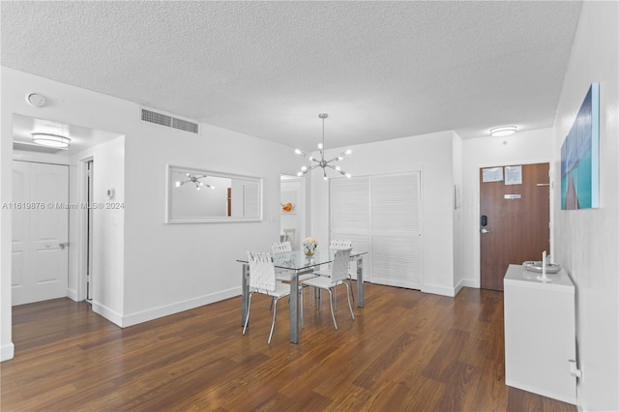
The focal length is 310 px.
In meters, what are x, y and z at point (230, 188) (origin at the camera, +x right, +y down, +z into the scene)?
(-1.22, -0.28, 4.77)

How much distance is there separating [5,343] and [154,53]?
9.43 ft

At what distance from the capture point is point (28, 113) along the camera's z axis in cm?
287

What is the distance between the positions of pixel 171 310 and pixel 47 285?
2.21 metres

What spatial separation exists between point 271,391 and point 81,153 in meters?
4.39

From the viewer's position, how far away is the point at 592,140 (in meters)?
1.53

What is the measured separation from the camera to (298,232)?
718 centimetres

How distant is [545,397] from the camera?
2.22 meters

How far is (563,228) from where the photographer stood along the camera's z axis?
3.30 meters

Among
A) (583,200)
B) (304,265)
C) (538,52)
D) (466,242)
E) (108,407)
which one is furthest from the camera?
(466,242)

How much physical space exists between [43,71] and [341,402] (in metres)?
3.79

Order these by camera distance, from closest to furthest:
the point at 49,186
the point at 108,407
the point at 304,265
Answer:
the point at 108,407 < the point at 304,265 < the point at 49,186

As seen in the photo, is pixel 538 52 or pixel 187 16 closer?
pixel 187 16

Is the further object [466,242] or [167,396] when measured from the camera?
[466,242]

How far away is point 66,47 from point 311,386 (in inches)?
129

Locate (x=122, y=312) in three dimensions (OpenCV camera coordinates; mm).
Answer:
(-2169, 1238, 3568)

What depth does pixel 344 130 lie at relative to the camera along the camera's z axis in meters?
4.86

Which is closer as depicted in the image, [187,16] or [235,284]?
[187,16]

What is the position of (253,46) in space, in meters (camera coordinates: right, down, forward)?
(-0.44, -1.25, 2.43)

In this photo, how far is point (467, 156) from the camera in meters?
5.48

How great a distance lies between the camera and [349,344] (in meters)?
3.10

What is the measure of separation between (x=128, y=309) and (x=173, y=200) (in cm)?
141

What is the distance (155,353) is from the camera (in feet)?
9.56
